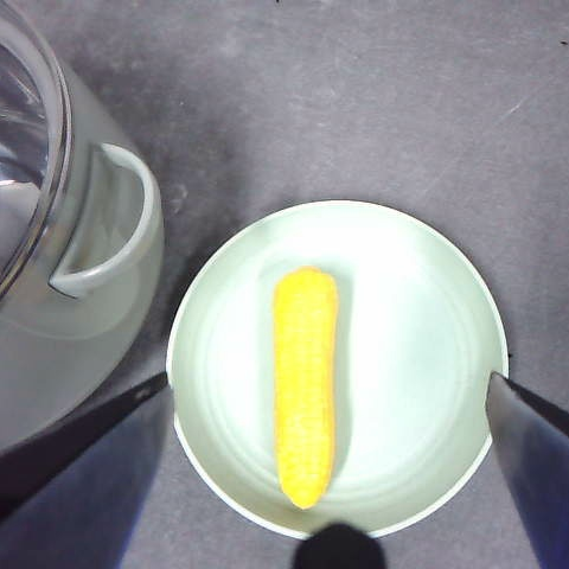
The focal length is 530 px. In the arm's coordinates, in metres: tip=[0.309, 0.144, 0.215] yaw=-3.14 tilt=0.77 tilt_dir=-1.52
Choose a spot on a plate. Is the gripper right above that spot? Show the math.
Plate: pixel (440, 333)
Going straight down, the gripper lands at: (340, 456)
Offset right in the picture ~ 0.063 m
Offset up in the picture ~ 0.074 m
Picture right, in the arm's axes = (cos(yaw), sin(yaw)) = (cos(-3.14), sin(-3.14)) = (-1.000, -0.002)
Picture up, in the arm's axes = (-sin(yaw), cos(yaw)) = (0.002, -1.000)
Move = offset right * picture right + offset up * picture up = 0.063 * (-1.000, -0.002) + 0.074 * (0.002, -1.000) = (-0.063, -0.074) m
Target = tip + move = (0.309, 0.144) + (-0.063, -0.074) = (0.246, 0.070) m
Length of the move = sqrt((-0.063)**2 + (-0.074)**2) = 0.097 m
Lined up (within 0.02 m)? 0.097 >= 0.02, so no
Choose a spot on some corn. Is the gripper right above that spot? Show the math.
Corn: pixel (306, 384)
Going straight down, the gripper lands at: (340, 456)
Offset right in the picture ~ -0.019 m
Offset up in the picture ~ 0.034 m
Picture right, in the arm's axes = (cos(yaw), sin(yaw)) = (cos(-3.14), sin(-3.14)) = (-1.000, -0.002)
Picture up, in the arm's axes = (-sin(yaw), cos(yaw)) = (0.002, -1.000)
Move = offset right * picture right + offset up * picture up = -0.019 * (-1.000, -0.002) + 0.034 * (0.002, -1.000) = (0.019, -0.034) m
Target = tip + move = (0.309, 0.144) + (0.019, -0.034) = (0.328, 0.110) m
Length of the move = sqrt(0.019**2 + (-0.034)**2) = 0.039 m
Lined up (within 0.02 m)? 0.039 >= 0.02, so no
